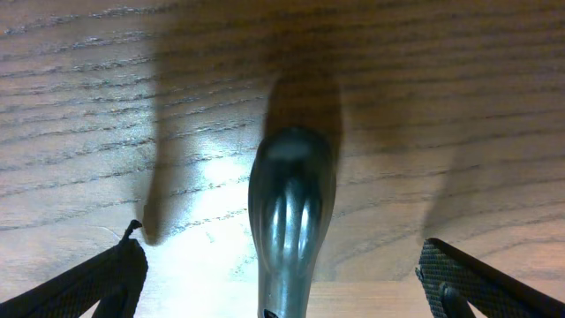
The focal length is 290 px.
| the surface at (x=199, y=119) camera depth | 3.1 inches |
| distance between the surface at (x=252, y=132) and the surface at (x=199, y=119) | 0.6 inches |
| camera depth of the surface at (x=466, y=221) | 3.9 inches |
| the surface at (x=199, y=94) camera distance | 3.0 inches |
